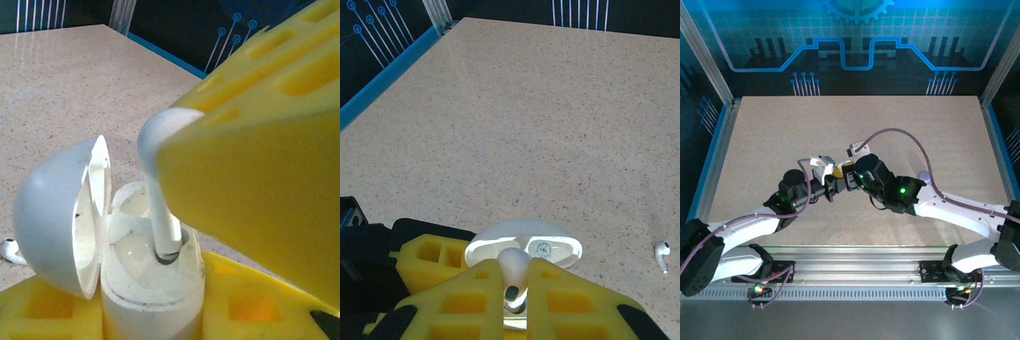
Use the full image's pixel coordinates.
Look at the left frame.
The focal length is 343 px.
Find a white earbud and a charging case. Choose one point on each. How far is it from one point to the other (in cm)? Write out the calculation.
White earbud: pixel (161, 200), depth ≈ 6.6 cm
Charging case: pixel (139, 293), depth ≈ 5.9 cm
Gap in the image plane ≈ 1.6 cm
Depth gap = 6.6 − 5.9 = 0.7 cm
Distance = √(gap in the image plane² + depth gap²) = √(1.6² + 0.7²) = 1.7 cm
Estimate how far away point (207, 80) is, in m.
0.074
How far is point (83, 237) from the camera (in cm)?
6.4
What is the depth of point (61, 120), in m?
0.460
